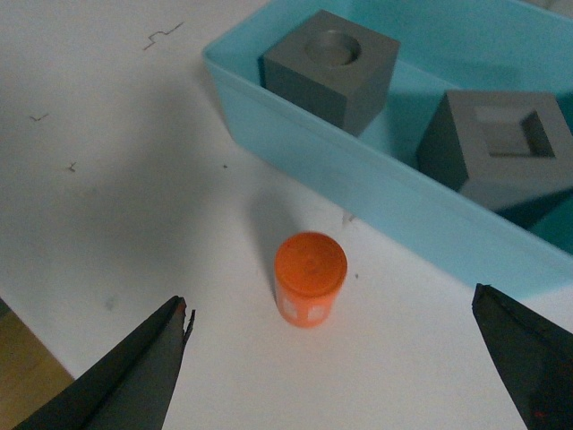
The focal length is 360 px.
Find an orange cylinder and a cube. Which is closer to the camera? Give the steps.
Orange cylinder: pixel (311, 264), depth ≈ 22.2 cm
Cube: pixel (331, 66), depth ≈ 32.5 cm
Comparison: 22.2 < 32.5
Closer to the camera: orange cylinder
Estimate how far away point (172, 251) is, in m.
0.31
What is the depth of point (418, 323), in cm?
28.4
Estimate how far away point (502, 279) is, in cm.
24.7
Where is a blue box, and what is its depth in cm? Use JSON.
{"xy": [494, 45], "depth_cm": 34.9}
